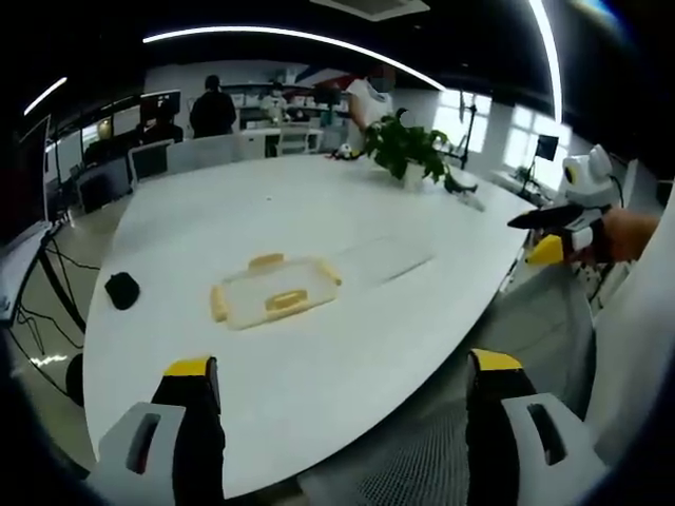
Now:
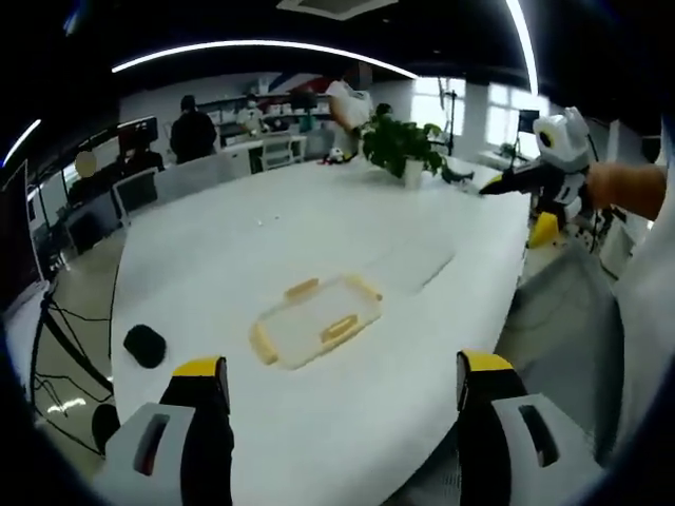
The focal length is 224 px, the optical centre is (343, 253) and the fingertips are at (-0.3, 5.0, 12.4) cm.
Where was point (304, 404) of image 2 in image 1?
[237, 363]
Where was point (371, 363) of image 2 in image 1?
[311, 339]
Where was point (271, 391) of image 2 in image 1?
[213, 346]
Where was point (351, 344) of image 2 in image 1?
[299, 318]
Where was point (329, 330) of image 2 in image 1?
[275, 299]
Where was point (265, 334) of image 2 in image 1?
[222, 296]
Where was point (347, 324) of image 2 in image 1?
[294, 297]
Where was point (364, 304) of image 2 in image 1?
[321, 285]
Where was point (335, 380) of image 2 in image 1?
[272, 347]
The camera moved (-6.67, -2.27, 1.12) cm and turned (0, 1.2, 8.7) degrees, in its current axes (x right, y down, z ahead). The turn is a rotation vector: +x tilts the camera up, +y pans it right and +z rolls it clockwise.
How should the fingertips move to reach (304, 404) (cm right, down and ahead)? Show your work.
Same point in image 1: (237, 363)
Lens distortion: too large to triangulate
Depth by eye ≈ 21.4 cm
Right of the camera ≈ -4.5 cm
Down from the camera ≈ 17.4 cm
From the fingertips = (right, down, depth) − fingertips = (-4.5, 17.4, 21.4) − (-0.3, 5.0, 12.4) = (-4.2, 12.4, 9.0) cm
Between the fingers? no
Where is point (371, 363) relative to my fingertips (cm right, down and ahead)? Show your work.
Same point in image 1: (311, 339)
Lens distortion: too large to triangulate
Depth by eye ≈ 26.3 cm
Right of the camera ≈ 3.7 cm
Down from the camera ≈ 14.1 cm
From the fingertips = (right, down, depth) − fingertips = (3.7, 14.1, 26.3) − (-0.3, 5.0, 12.4) = (4.0, 9.1, 13.9) cm
Between the fingers? no
